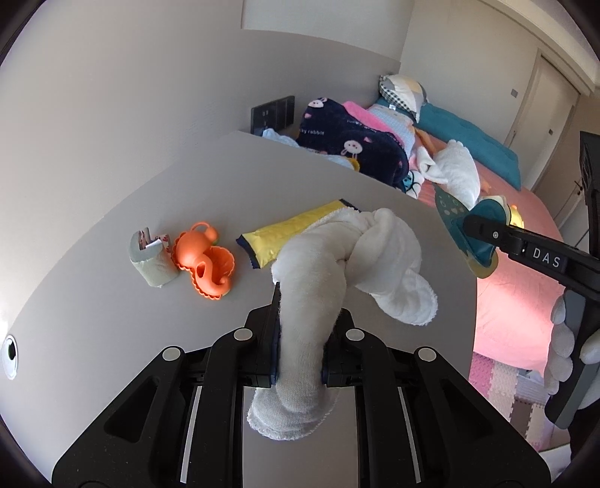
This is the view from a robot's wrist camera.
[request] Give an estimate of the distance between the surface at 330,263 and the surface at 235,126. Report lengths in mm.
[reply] roughly 436 mm
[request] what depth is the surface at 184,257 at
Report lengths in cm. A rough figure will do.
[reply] 20 cm, roughly.
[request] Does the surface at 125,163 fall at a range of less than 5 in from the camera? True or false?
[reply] false
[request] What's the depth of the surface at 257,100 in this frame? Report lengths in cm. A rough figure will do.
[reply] Estimated at 43 cm.
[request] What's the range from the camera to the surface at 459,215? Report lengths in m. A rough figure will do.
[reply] Somewhere near 0.17 m.
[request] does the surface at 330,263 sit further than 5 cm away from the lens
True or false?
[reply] true
